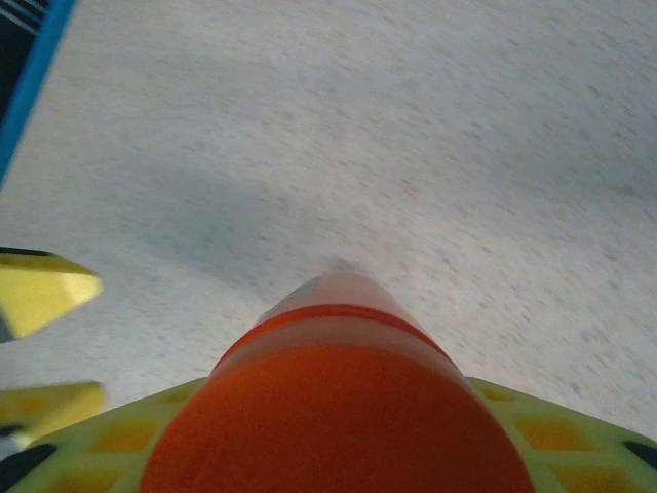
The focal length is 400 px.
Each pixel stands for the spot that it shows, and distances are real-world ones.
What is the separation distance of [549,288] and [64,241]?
51.2cm

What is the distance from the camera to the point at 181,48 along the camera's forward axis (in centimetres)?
46.1

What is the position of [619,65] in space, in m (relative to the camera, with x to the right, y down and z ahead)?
(0.197, -0.126, 0.270)

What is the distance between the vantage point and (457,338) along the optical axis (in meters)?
0.28

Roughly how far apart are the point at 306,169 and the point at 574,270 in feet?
0.73

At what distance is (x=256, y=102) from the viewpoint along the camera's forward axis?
398mm

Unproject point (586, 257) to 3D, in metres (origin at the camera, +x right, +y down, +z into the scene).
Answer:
(0.165, 0.004, 0.256)

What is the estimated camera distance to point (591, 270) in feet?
0.83

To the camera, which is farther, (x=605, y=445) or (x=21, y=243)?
(x=21, y=243)

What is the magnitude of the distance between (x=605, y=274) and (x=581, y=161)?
77 millimetres

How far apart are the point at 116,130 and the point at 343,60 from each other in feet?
0.96

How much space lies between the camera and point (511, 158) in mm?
287

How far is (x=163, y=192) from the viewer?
1.395ft

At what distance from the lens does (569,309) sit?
0.25 metres

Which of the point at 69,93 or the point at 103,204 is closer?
the point at 103,204

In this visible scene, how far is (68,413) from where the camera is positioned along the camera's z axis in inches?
6.80

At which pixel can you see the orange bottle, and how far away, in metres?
(329,411), 0.051 metres

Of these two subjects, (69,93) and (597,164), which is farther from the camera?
(69,93)
